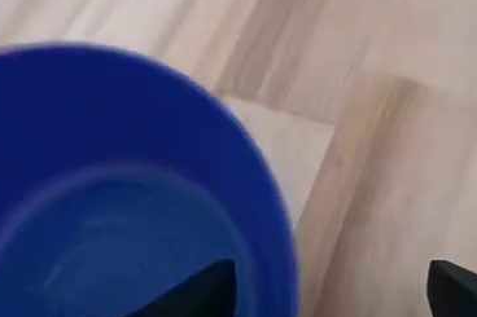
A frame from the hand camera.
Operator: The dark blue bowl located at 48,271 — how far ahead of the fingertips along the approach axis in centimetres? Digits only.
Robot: 2.0
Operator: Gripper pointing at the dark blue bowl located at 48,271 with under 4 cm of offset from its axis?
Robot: no
